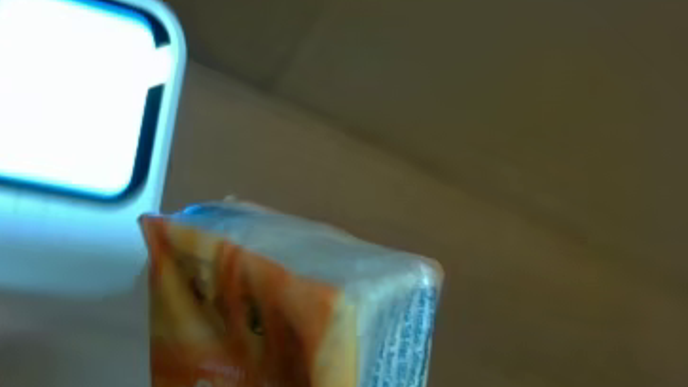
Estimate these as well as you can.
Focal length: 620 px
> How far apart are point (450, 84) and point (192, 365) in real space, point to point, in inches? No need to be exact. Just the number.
11
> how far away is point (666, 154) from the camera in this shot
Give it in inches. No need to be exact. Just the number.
15
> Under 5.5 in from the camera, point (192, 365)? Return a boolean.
true
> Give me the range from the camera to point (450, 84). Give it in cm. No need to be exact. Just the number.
36
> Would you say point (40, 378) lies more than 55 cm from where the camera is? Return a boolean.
false
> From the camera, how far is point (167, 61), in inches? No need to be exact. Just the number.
10
